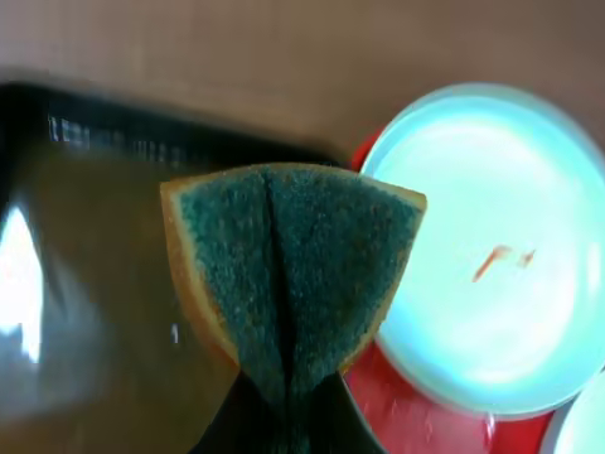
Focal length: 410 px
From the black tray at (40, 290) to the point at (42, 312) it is 1.0 cm.
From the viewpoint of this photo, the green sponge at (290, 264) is 8.1 cm away.
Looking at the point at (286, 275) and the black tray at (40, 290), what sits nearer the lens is the point at (286, 275).
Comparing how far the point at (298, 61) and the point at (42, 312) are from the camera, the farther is the point at (298, 61).
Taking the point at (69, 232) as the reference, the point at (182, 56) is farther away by 4.8 cm.
